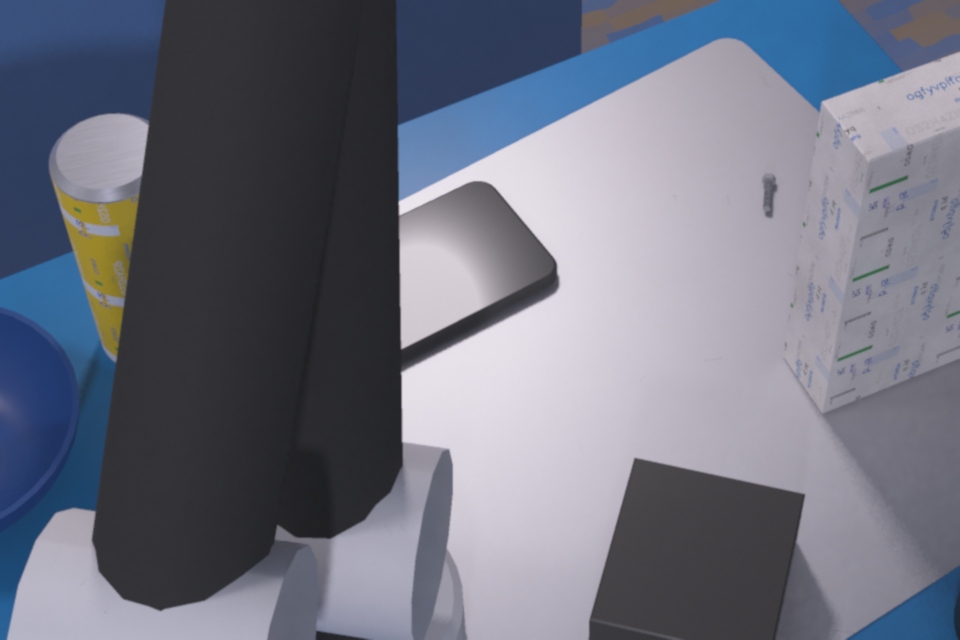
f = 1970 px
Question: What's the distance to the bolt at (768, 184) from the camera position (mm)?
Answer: 1020 mm

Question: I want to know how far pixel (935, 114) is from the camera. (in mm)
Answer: 811 mm

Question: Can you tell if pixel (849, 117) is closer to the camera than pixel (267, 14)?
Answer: no

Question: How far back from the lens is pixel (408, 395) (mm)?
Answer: 952 mm

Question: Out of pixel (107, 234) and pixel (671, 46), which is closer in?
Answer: pixel (107, 234)

